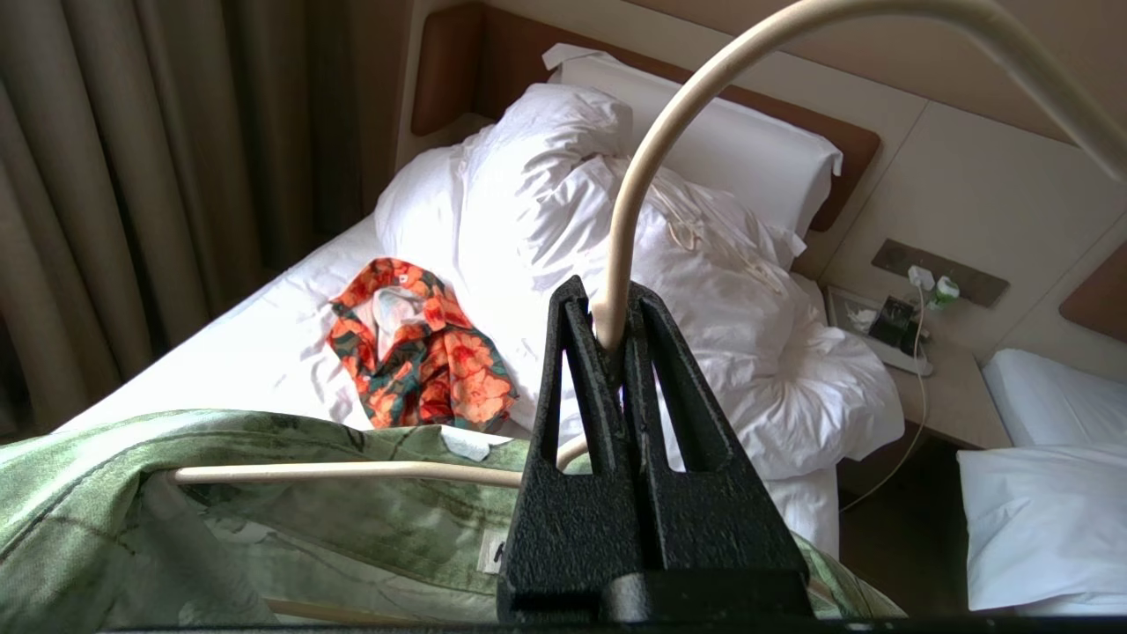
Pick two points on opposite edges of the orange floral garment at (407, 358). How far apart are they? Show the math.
Physical size ≈ 22.4 cm
Edge pixels: (357, 386), (471, 324)
Size in the image = √((471 − 357)² + (386 − 324)²) = 130 px
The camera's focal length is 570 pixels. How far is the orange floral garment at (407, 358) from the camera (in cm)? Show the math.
Depth = focal length × physical size ÷ size in the image = 570 × 22.4 ÷ 130 = 98.2 cm
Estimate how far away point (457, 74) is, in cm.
151.2
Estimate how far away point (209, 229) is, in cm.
166.6
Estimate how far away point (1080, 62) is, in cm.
127.6
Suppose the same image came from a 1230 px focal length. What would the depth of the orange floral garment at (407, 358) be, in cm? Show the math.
Depth = focal length × physical size ÷ size in the image = 1230 × 22.4 ÷ 130 = 211.9 cm
